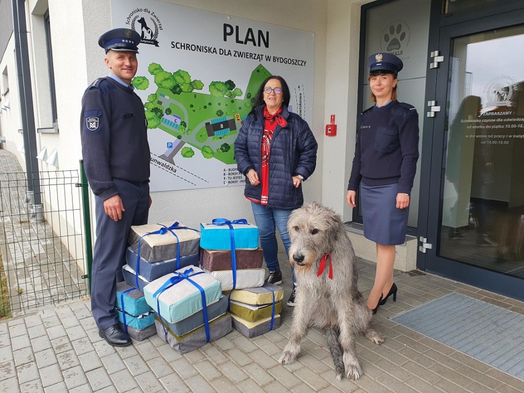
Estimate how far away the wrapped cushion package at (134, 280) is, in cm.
325.2
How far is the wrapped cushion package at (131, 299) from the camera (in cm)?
308.4
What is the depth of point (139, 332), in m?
3.119
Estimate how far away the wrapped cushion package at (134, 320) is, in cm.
310.5
